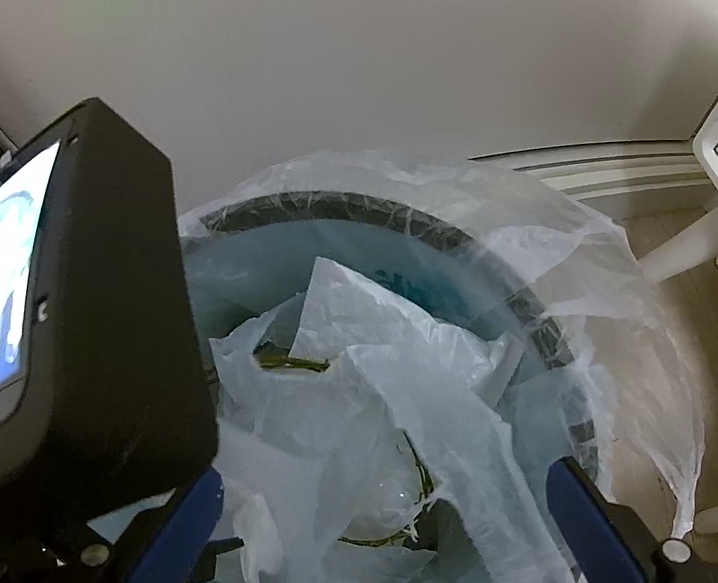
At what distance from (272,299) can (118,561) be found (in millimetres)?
174

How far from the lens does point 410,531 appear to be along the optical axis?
209mm

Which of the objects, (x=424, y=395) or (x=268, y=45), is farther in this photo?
(x=268, y=45)

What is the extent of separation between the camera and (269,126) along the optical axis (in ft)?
1.134

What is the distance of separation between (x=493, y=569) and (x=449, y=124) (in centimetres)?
39.4

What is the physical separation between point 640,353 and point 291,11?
1.033 feet

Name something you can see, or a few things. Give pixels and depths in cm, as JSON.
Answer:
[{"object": "pale wall", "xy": [354, 48], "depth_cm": 29.4}]

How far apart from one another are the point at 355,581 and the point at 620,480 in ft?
1.233

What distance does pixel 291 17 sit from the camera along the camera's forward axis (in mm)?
254

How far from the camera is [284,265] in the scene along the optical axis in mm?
211

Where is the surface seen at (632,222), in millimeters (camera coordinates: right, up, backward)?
(410, 122, -525)

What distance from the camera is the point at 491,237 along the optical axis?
15.9 cm

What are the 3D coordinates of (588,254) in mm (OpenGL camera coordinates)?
(93, 18, -151)

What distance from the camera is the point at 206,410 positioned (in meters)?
0.061

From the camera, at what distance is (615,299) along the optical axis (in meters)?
0.154

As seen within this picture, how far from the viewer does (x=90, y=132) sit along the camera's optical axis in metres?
0.072

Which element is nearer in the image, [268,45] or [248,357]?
[248,357]

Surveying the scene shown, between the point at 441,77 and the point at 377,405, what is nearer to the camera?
the point at 377,405
